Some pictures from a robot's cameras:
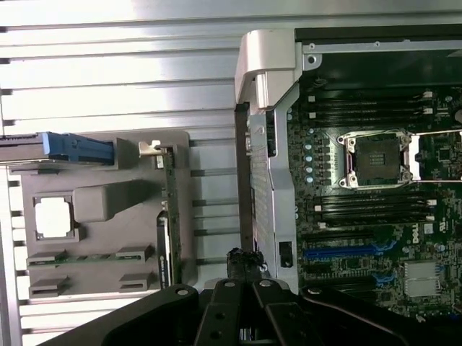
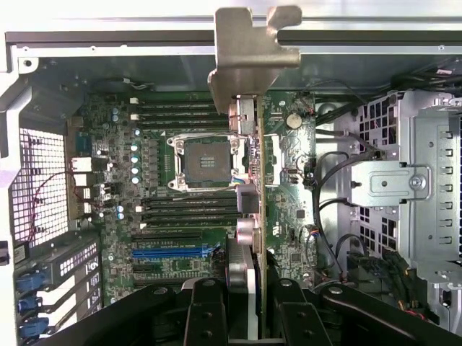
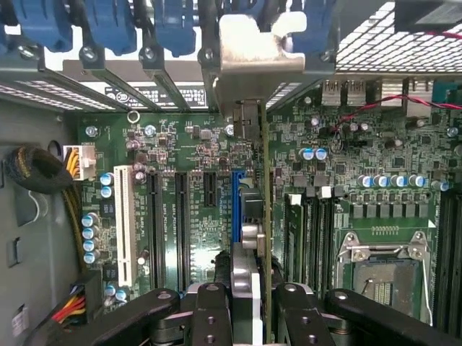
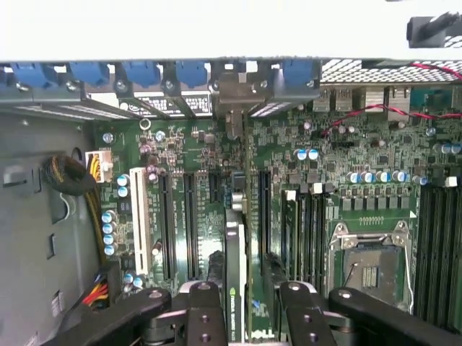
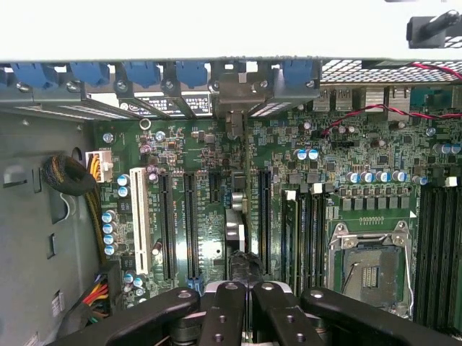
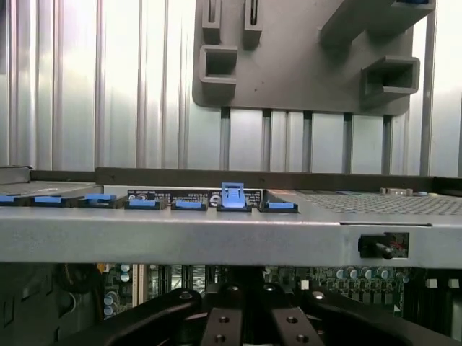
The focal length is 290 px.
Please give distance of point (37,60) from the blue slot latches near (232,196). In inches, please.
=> 9.7 inches
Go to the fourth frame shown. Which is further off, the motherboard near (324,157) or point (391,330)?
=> the motherboard near (324,157)
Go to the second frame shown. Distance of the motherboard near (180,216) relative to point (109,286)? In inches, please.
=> 5.2 inches
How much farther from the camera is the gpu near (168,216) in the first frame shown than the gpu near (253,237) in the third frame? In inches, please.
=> 6.9 inches
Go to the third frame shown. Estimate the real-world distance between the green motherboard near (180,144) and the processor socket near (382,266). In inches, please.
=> 7.1 inches
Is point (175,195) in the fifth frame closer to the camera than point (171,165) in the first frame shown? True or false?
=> true
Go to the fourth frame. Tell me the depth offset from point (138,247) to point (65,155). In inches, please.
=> -1.3 inches
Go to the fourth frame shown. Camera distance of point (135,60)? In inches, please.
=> 3.2 inches
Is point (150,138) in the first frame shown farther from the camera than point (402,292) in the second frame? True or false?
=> true
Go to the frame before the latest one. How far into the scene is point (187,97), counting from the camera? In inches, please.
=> 5.2 inches
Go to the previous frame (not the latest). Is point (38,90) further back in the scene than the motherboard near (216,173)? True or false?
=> false
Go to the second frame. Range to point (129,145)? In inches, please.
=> 14.2 inches
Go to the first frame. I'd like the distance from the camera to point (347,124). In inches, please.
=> 14.1 inches
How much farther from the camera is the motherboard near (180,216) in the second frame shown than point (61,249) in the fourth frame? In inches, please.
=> 7.0 inches
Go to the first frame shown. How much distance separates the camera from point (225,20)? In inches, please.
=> 14.5 inches
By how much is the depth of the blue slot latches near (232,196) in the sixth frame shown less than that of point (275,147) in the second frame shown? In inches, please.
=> 7.4 inches
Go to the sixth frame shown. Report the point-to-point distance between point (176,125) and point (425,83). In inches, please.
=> 9.7 inches
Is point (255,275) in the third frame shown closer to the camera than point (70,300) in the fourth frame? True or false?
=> true
